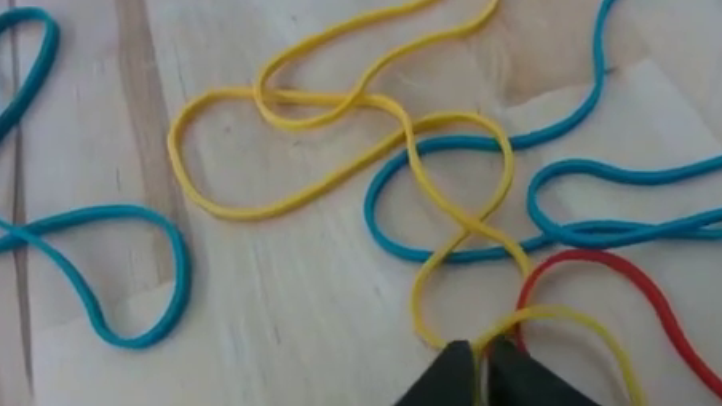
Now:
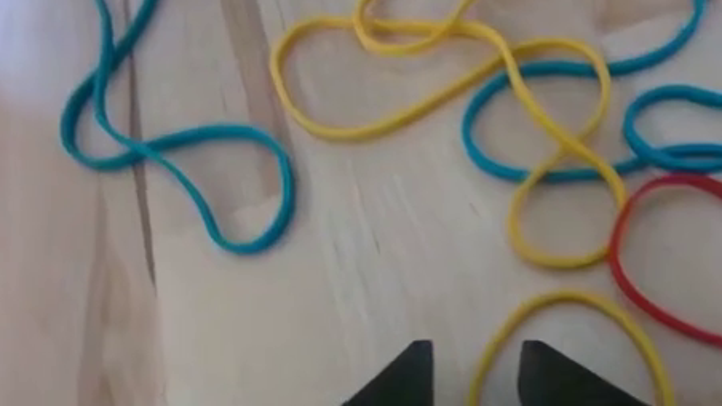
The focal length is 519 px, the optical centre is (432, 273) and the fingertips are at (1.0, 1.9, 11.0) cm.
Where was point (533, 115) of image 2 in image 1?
[431, 198]
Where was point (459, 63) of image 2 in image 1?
[365, 135]
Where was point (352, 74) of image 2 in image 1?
[254, 148]
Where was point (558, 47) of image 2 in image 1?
[461, 120]
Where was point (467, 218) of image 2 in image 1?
[370, 302]
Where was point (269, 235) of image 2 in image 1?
[161, 327]
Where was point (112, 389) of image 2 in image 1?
out of view
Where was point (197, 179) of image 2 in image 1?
[83, 266]
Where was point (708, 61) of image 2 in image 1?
[610, 134]
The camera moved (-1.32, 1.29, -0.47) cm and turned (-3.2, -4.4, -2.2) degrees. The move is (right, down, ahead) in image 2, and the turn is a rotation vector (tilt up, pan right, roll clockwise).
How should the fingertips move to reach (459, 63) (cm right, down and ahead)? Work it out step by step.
Match in image 1: (365, 135)
Lens distortion: small
Without the rotation = (365, 135) rotated by (3.2, 4.4, 2.2) degrees = (410, 103)
Disparity in x = 410 - 459 = -49 px
Pixels from centre = 410 - 432 = -22 px
Depth = (focal length * move right - pixels from centre * move ahead) / disparity = (519 * (-1.32) - (-22) * (-0.47)) / (-49) = (-685.08 - 10.34) / (-49) = -695.42 / (-49) = 14.2 cm
Right of the camera = (x - centre x) * depth / focal length = (459 - 432) * 14.2 / 519 = 0.7 cm
Down from the camera = (y - centre y) * depth / focal length = (63 - 273) * 14.2 / 519 = -5.7 cm
From the fingertips = (right, down, depth) - fingertips = (0.7, -5.7, 14.2) - (1.0, 1.9, 11.0) = (-0.3, -7.6, 3.2) cm
If I closed now, would that point be between the fingertips? no
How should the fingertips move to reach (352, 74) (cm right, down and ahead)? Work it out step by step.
Match in image 1: (254, 148)
Lens distortion: small
Without the rotation = (254, 148) rotated by (3.2, 4.4, 2.2) degrees = (301, 114)
Disparity in x = 301 - 352 = -51 px
Pixels from centre = 301 - 432 = -131 px
Depth = (focal length * move right - pixels from centre * move ahead) / disparity = (519 * (-1.32) - (-131) * (-0.47)) / (-51) = (-685.08 - 61.57) / (-51) = -746.65 / (-51) = 14.6 cm
Right of the camera = (x - centre x) * depth / focal length = (352 - 432) * 14.6 / 519 = -2.3 cm
Down from the camera = (y - centre y) * depth / focal length = (74 - 273) * 14.6 / 519 = -5.6 cm
From the fingertips = (right, down, depth) - fingertips = (-2.3, -5.6, 14.6) - (1.0, 1.9, 11.0) = (-3.3, -7.5, 3.6) cm
If I closed now, would that point be between the fingertips? no
